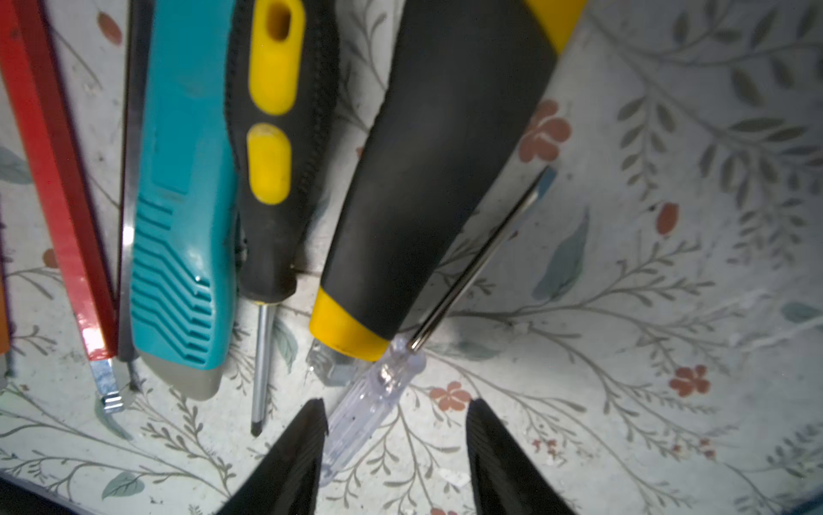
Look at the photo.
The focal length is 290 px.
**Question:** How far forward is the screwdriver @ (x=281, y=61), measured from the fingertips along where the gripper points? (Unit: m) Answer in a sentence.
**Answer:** The forward distance from the fingertips along the tool axis to the screwdriver @ (x=281, y=61) is 0.013 meters.

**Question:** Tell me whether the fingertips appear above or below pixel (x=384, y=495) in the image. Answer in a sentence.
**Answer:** The fingertips appear above pixel (x=384, y=495) in the image.

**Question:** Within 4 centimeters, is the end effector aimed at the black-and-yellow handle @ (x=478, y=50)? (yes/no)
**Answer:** No.

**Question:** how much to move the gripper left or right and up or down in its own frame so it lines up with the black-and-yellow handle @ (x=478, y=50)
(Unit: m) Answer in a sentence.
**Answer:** Aligning the claw with the black-and-yellow handle @ (x=478, y=50) in the gripper frame takes 0.019 meters right and 0.095 meters up.

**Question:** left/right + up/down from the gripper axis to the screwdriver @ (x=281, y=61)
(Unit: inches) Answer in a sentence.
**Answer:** The in-plane displacement from the gripper axis to the screwdriver @ (x=281, y=61) amounts to 0.9 inches left and 3.7 inches up.

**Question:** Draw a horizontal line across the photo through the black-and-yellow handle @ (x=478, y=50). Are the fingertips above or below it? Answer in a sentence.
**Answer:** In the photo, the fingertips are below the black-and-yellow handle @ (x=478, y=50).

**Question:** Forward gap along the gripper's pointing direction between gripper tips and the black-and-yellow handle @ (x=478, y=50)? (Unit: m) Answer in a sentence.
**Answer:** The along-axis distance from the fingertips to the black-and-yellow handle @ (x=478, y=50) works out to 0.011 meters.

